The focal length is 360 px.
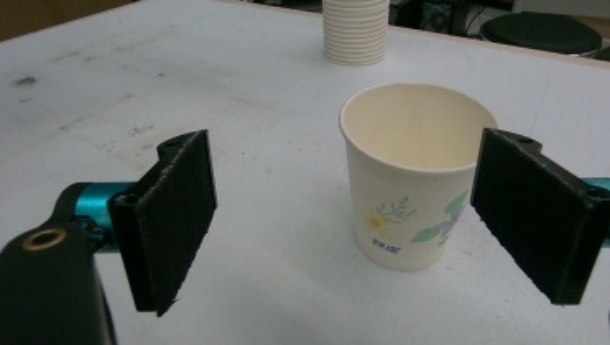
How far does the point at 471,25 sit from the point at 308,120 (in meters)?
2.145

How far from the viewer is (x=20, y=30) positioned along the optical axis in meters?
1.580

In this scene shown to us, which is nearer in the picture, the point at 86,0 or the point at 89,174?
the point at 89,174

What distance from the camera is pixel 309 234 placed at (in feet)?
0.708

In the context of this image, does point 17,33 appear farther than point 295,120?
Yes

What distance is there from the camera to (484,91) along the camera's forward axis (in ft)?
1.091

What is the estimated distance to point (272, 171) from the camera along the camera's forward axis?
0.262 metres

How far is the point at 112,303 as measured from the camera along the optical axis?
0.190 meters

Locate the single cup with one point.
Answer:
(415,186)

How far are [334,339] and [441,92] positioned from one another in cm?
13.3

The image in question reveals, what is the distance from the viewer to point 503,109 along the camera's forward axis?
1.010 ft

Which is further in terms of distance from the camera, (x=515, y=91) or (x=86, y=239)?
(x=515, y=91)

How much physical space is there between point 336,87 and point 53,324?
330 millimetres

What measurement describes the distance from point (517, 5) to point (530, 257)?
183.9cm

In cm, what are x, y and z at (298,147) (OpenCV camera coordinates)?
(-0.5, -2.0, 28.4)

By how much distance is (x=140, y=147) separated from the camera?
298 mm

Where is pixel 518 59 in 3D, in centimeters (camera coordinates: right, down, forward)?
(23.2, -12.2, 37.8)

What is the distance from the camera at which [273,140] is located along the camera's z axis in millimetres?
292
